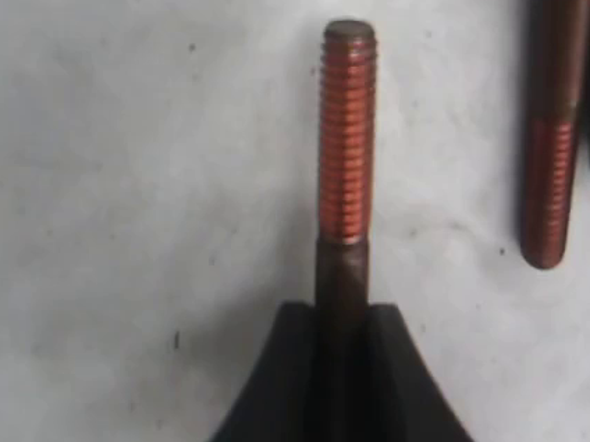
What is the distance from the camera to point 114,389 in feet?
0.419

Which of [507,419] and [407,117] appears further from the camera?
[507,419]

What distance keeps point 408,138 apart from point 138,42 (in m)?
0.044

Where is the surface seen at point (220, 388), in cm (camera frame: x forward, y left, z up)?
(13.0, 1.3, -3.0)

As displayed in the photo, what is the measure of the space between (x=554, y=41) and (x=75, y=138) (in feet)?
0.242

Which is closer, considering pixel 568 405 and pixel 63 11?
pixel 63 11

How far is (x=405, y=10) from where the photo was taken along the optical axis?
0.100 meters

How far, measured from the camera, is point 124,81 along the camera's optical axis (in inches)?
3.89

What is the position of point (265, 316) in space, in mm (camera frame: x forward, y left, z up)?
(123, 5, -16)

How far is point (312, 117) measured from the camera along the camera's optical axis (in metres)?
0.106

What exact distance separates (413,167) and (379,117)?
12 millimetres

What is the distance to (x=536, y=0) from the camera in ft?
0.338

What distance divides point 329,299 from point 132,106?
0.133 feet

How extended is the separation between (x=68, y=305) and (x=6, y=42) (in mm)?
44

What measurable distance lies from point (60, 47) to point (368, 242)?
0.052m

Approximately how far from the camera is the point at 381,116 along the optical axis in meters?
0.107

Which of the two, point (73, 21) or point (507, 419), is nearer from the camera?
point (73, 21)

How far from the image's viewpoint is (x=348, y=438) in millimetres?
110

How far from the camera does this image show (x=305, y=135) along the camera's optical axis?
0.354ft

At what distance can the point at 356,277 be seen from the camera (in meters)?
0.103

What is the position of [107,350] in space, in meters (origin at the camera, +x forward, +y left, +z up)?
(0.123, 0.031, -0.022)
